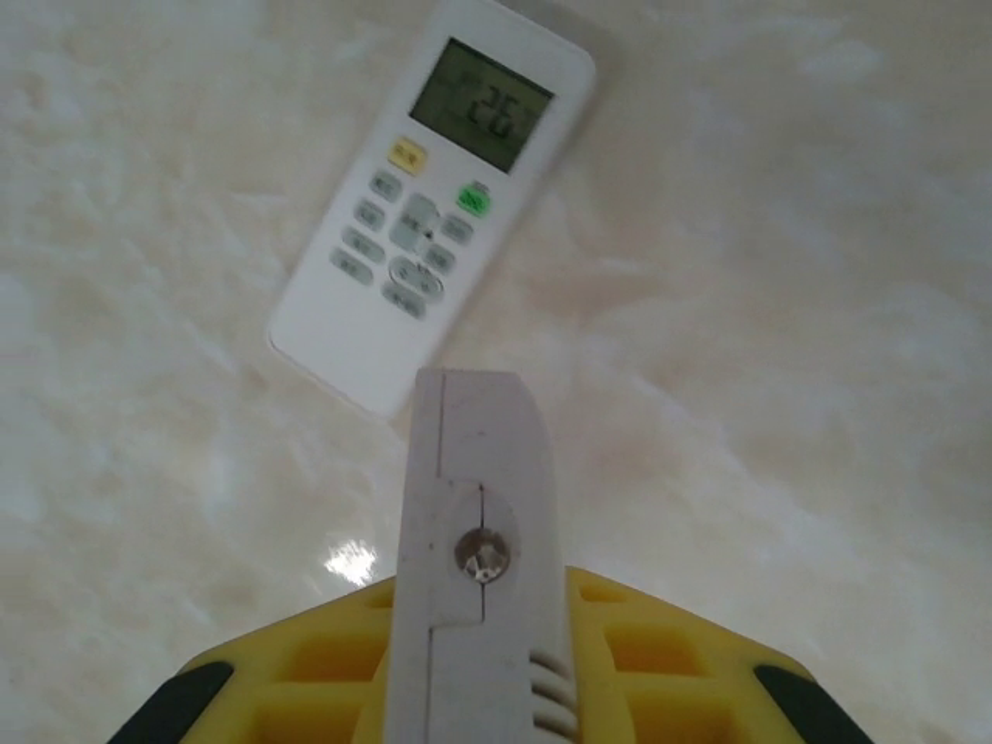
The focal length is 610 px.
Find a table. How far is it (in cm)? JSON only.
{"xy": [789, 312], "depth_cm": 18.6}
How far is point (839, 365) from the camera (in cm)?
18.4
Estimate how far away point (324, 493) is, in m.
0.223
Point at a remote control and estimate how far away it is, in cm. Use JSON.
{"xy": [434, 200], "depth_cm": 19.0}
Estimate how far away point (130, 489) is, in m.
0.240
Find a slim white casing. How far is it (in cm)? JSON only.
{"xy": [473, 465], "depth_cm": 7.0}
